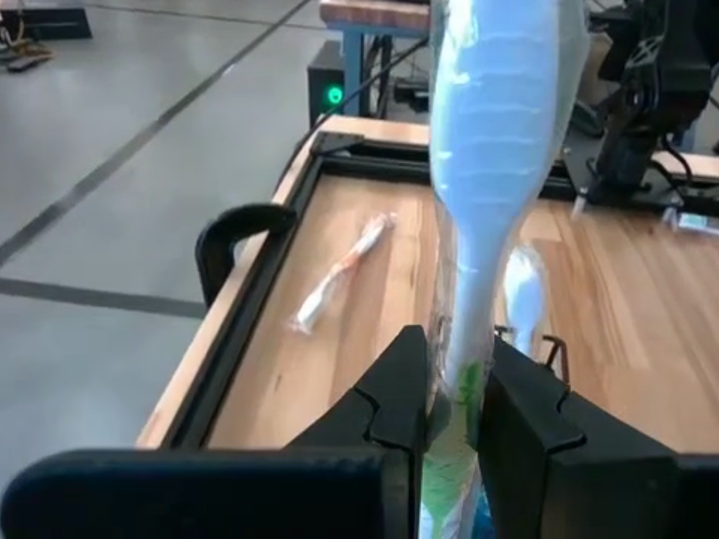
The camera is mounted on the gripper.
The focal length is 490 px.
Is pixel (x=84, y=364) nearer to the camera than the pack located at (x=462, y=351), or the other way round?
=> The pack located at (x=462, y=351)
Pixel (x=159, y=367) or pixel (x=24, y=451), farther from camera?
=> Pixel (x=159, y=367)
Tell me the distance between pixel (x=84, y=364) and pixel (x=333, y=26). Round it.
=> 118 centimetres
